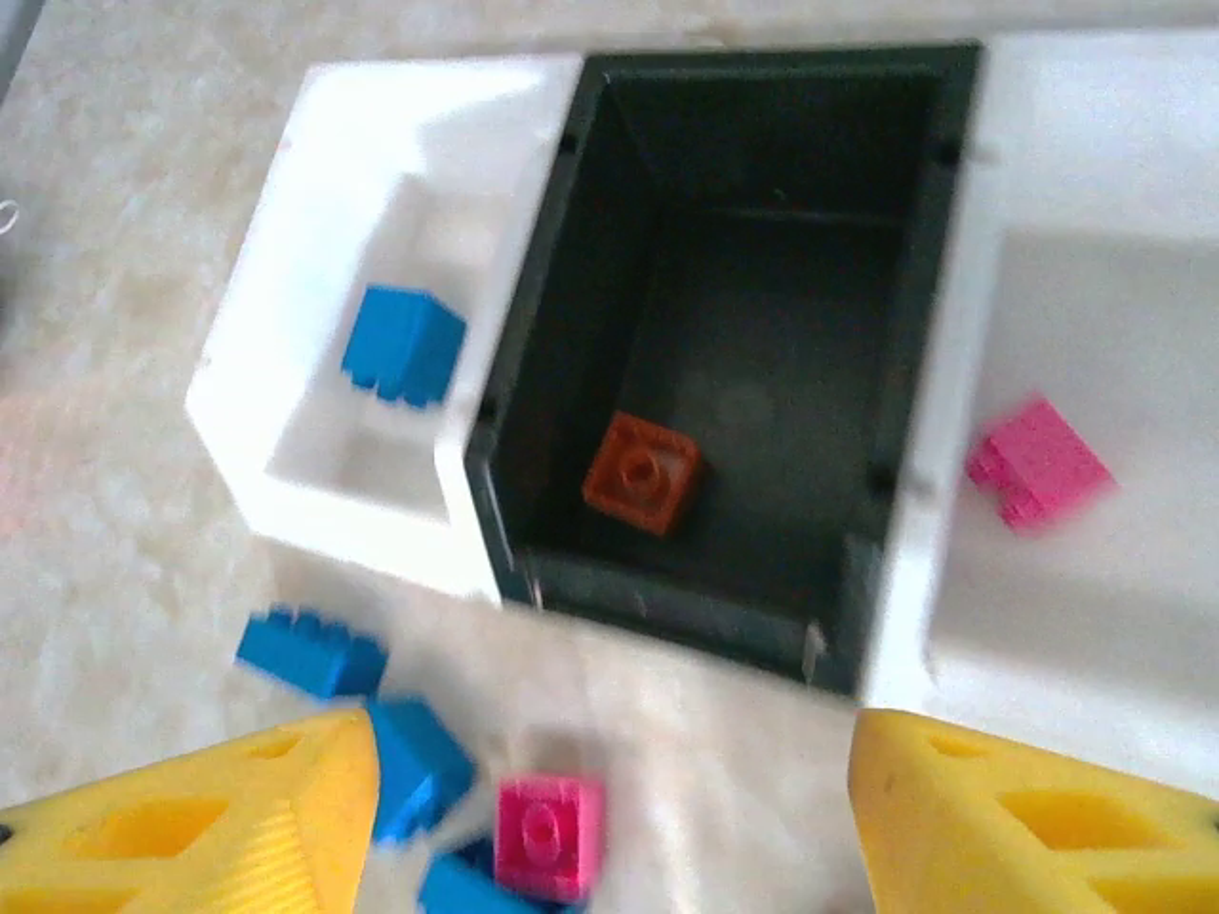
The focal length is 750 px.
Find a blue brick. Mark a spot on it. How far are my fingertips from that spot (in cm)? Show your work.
Where the fingertips would meet: at (614, 748), depth ≈ 9.3 cm
Blue brick: at (298, 648), depth ≈ 28.4 cm
Ahead = object depth - fingertip depth = 28.4 - 9.3 = 19.1 cm
Right of the fingertips ≈ -11.9 cm
Down from the fingertips ≈ 3.4 cm
Distance = sqrt(ahead^2 + right^2 + down^2) = sqrt(19.1^2 + (-11.9)^2 + 3.4^2) = 22.8 cm
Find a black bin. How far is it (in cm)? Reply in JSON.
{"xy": [730, 275], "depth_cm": 28.7}
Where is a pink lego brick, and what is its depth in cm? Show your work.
Position in the image: (547, 817)
Edges: (496, 835), (600, 840)
Span in the image = sqrt((600 - 496)^2 + (840 - 835)^2) = 104 px
Physical span ≈ 3.5 cm
Distance from the camera = focal length * physical span / span in the image = 750 * 3.5 / 104 = 25.2 cm
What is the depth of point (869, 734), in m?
0.087
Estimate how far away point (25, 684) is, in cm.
37.3
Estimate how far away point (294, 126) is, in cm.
28.2
